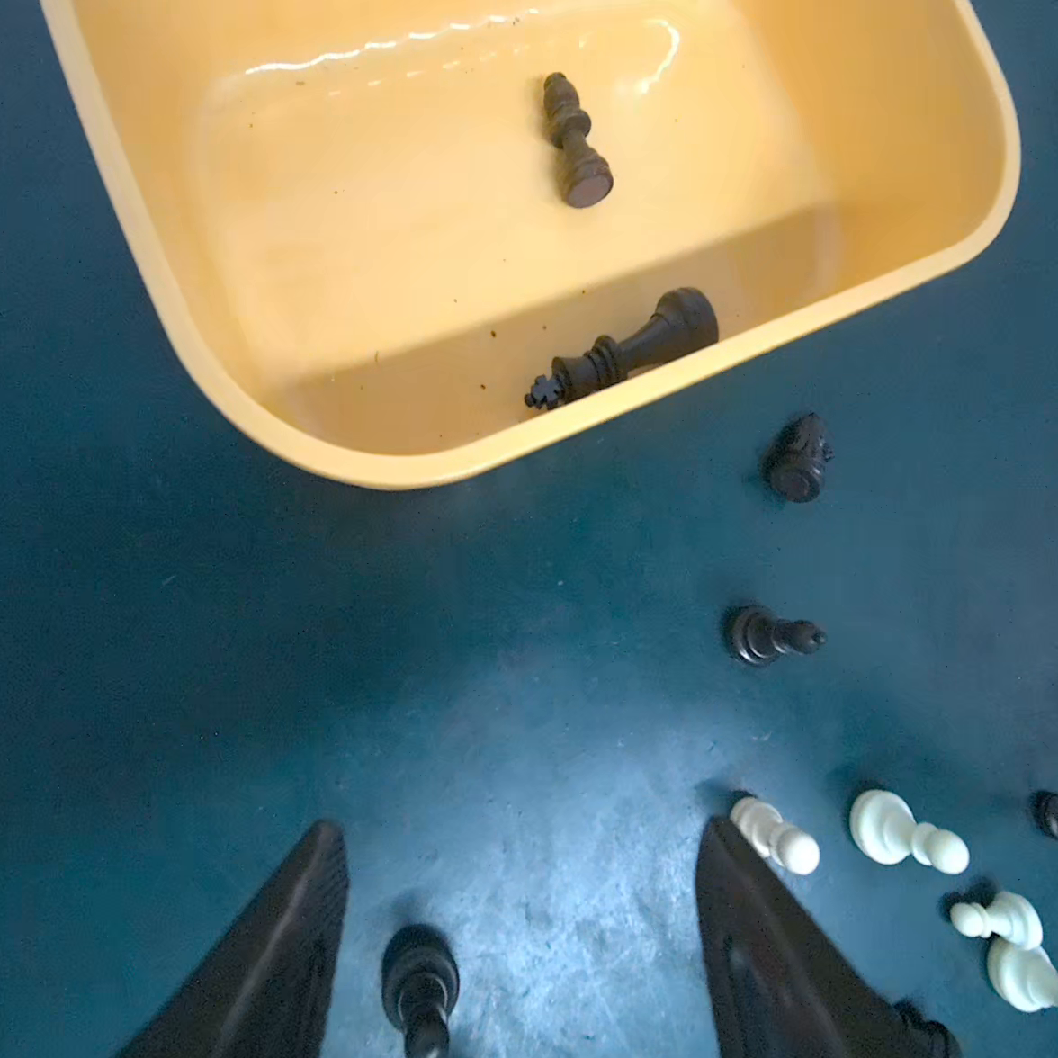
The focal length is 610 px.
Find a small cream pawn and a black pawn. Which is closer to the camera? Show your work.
Small cream pawn: at (1008, 919), depth ≈ 20.0 cm
Black pawn: at (420, 976), depth ≈ 16.0 cm
Compare the depths: 16.0 < 20.0
Answer: black pawn
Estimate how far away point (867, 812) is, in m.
0.199
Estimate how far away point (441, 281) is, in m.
0.197
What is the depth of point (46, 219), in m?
0.178
